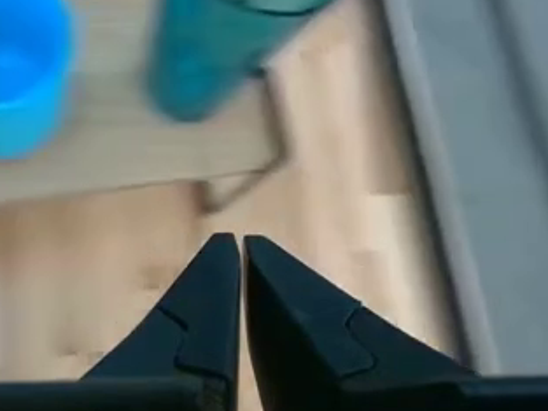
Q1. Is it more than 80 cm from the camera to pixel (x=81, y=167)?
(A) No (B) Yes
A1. A

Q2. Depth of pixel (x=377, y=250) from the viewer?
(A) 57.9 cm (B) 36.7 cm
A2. A

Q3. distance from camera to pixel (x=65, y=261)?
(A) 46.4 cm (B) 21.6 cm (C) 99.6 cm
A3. A

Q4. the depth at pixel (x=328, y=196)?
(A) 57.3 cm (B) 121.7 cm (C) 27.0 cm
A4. A

